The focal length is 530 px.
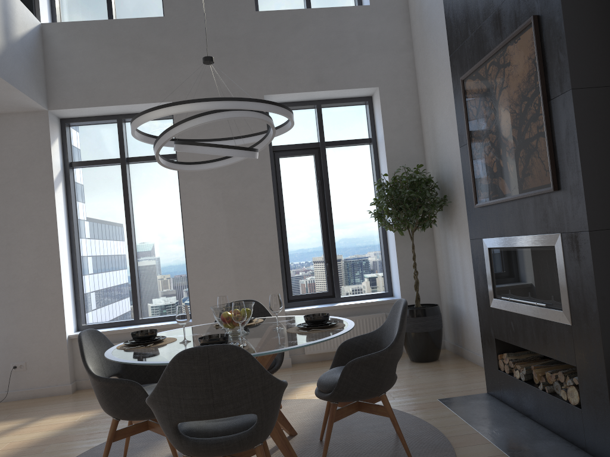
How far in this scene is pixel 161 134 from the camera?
9.95 feet

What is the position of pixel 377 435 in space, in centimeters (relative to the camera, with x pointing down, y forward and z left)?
(134, 341, -47)

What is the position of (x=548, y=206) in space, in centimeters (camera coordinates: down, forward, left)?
(-13, 302, -139)

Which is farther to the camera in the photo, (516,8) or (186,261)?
(186,261)

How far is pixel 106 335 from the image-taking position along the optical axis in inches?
225

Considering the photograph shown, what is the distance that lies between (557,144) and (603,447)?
1601 millimetres

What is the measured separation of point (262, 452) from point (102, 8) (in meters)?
5.66

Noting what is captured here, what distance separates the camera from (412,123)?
5.99 meters

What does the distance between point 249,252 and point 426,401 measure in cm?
253

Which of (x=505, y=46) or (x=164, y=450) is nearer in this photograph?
(x=505, y=46)

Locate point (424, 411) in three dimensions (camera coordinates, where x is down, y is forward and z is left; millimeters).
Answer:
(1328, 3830, -866)

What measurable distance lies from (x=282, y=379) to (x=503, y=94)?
333cm

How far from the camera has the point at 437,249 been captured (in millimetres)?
5869

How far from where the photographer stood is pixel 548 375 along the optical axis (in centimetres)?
321

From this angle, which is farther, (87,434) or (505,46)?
(87,434)

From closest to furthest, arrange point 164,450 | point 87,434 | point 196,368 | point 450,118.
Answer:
1. point 196,368
2. point 164,450
3. point 87,434
4. point 450,118

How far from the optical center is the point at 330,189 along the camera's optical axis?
6.33 m

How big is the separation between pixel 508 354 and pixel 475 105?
5.95ft

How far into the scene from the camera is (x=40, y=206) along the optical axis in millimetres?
5566

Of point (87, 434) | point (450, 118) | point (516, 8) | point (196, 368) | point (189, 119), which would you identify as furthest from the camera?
point (450, 118)

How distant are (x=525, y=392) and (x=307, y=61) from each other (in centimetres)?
407

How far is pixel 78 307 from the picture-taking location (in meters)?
5.88

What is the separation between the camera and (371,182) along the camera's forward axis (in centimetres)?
638
